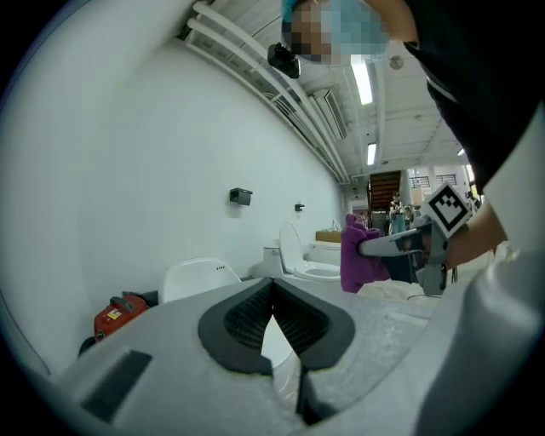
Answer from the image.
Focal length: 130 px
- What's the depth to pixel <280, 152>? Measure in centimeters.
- 173.0 cm
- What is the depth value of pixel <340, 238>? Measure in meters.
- 2.264 m
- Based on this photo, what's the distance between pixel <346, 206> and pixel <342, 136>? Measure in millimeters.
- 3675 mm
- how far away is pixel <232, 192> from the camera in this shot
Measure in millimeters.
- 1072 mm
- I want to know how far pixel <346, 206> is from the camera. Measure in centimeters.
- 523.6 cm
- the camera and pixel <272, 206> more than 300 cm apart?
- No
